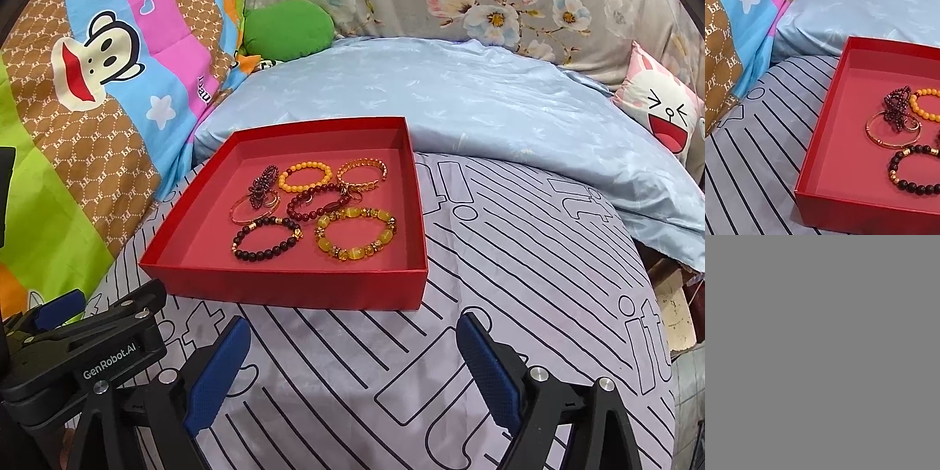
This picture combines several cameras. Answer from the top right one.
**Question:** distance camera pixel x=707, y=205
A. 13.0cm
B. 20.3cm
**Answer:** B.

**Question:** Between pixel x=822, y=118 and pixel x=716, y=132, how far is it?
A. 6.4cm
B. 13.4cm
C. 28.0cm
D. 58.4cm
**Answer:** B.

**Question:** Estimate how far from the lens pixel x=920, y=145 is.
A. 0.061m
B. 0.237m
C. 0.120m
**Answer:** B.

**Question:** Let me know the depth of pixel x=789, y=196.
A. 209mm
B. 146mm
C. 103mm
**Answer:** A.

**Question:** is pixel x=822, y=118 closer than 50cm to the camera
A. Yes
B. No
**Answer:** A.

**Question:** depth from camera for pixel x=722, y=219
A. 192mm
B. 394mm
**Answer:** A.

